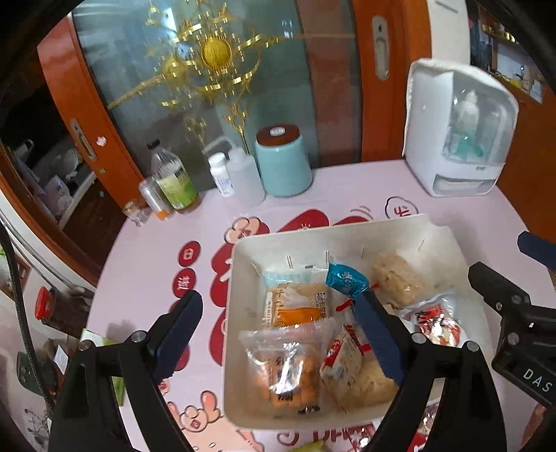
pixel of the teal jar = (283, 161)
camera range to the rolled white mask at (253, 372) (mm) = Not visible.
blue foil pack in view = Y.
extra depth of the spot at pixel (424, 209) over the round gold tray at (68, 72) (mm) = Not in this picture.
nearer the camera, the spot at pixel (409, 150) or the white bin at (243, 264) = white bin at (243, 264)
